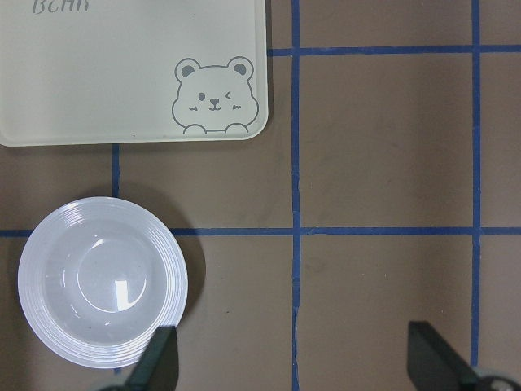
Q1. How far ahead of your fingertips is the empty white round plate at pixel (101,292), counting only the way the gripper faces? Reply in plain English.
A1. 34.0 centimeters in the pointing direction.

Q2. Relative to the hand, does the empty white round plate at pixel (101,292) fall on the left or right? Reply in plain English.
A2. Left.

